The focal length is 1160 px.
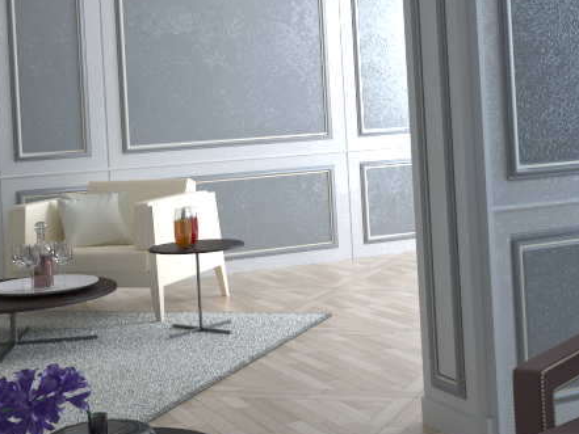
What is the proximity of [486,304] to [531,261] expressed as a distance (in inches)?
7.3

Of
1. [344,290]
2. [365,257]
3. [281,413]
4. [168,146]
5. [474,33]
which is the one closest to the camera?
[474,33]

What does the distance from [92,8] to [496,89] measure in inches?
145

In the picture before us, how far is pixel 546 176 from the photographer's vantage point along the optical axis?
3.32 metres

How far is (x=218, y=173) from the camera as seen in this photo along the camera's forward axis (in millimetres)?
6799

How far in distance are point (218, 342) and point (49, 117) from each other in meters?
2.08

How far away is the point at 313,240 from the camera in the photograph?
7063 millimetres

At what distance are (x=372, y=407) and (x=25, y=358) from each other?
1.69m

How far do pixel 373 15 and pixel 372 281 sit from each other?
1.79m

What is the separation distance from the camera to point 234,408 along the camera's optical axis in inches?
154

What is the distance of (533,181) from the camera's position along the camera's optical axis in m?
3.31

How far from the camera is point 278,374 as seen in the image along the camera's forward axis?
14.3 ft

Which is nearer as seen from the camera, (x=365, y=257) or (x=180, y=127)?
(x=180, y=127)

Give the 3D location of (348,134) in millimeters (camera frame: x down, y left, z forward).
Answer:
(-505, -362, 7106)

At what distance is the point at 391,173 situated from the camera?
7240 millimetres

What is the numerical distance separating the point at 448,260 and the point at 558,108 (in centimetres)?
55

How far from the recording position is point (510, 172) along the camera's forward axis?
3.27m

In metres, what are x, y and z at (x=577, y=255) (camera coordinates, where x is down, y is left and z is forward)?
(0.11, -0.84, 3.39)

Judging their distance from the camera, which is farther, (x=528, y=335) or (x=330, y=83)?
(x=330, y=83)

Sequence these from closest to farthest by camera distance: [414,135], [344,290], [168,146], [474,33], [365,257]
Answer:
[474,33]
[414,135]
[344,290]
[168,146]
[365,257]

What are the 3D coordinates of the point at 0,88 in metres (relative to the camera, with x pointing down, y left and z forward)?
(-0.69, 1.54, 6.29)

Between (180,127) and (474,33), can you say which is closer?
(474,33)

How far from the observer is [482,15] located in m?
3.21
